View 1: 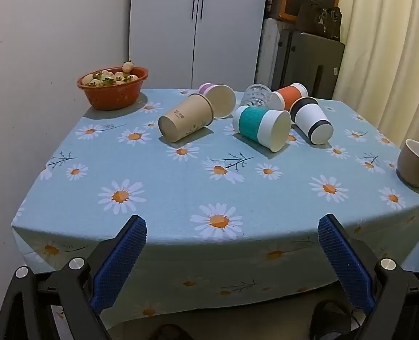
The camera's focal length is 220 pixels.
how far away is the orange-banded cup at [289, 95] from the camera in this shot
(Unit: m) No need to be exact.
The camera is 0.51 meters from the orange-banded cup at [289, 95].
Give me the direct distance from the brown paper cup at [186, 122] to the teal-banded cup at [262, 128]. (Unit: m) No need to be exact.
0.13 meters or so.
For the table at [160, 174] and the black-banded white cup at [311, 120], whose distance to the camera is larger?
The black-banded white cup, it's more distant.
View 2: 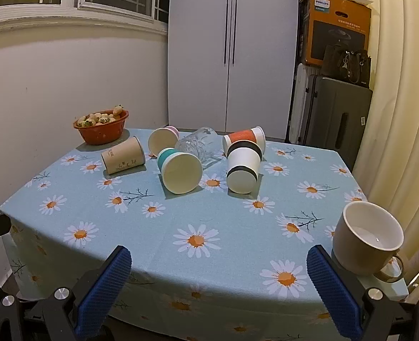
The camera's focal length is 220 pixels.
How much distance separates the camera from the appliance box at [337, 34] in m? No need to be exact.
It's 1.02 meters away.
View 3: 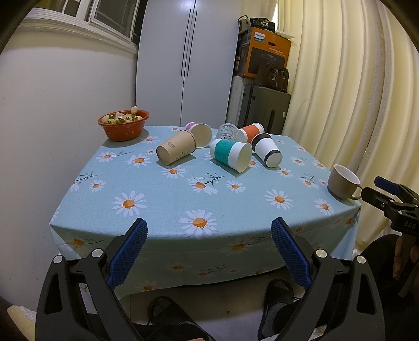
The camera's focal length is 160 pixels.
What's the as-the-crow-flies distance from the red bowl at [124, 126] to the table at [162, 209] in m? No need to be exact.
I'd say 0.31 meters.
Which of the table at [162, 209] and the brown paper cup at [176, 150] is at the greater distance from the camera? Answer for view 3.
The brown paper cup is more distant.
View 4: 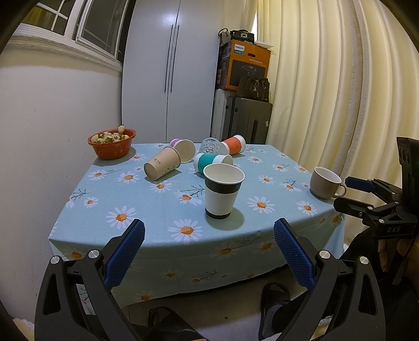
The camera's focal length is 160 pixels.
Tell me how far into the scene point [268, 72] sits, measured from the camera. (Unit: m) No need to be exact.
I'd say 1.33 meters.
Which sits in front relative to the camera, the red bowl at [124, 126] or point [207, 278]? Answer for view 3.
Point [207, 278].
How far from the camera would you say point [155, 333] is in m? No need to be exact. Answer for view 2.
Maybe 0.50 meters.
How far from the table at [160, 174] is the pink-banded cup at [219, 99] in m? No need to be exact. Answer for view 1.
Best guess: 0.23 meters.
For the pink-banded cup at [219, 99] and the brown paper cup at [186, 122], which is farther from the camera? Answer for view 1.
That's the pink-banded cup.
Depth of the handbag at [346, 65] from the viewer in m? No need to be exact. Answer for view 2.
Roughly 0.96 meters.
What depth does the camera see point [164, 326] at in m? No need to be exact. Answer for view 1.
That's 0.47 meters.
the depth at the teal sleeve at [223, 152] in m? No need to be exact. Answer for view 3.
0.39 meters.
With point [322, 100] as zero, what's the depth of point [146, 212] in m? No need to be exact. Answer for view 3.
Around -0.64 meters, I think.
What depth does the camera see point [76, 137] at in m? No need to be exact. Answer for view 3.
I'd estimate 0.59 meters.
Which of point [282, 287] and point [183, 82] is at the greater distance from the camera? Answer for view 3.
I think point [183, 82].
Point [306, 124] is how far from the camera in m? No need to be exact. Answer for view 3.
It's about 1.09 meters away.
